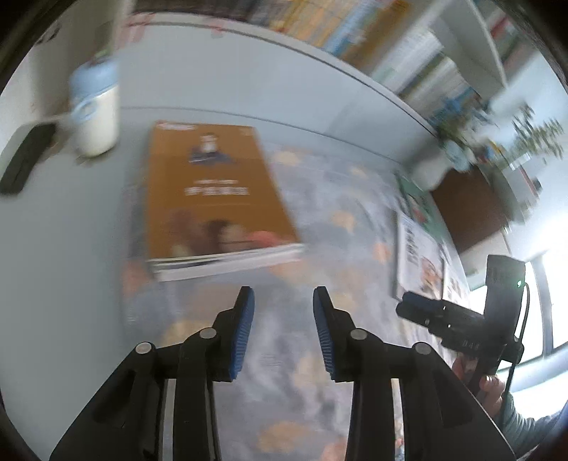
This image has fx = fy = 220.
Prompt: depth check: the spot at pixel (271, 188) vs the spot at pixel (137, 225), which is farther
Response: The spot at pixel (271, 188).

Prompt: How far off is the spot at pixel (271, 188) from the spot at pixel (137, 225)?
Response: ~6.5 inches.

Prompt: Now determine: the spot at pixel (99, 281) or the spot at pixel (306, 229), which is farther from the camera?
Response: The spot at pixel (306, 229).

